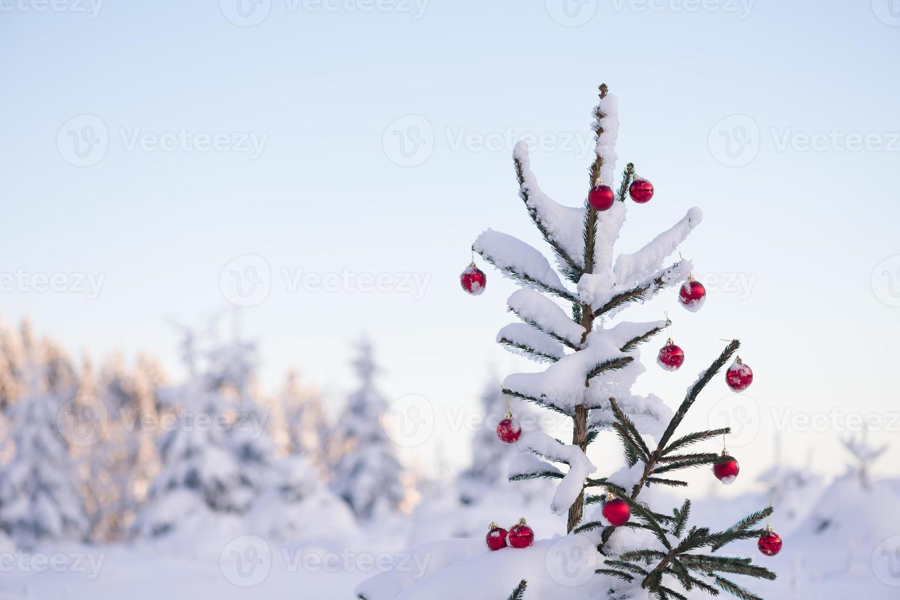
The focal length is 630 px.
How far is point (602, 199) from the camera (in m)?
3.11
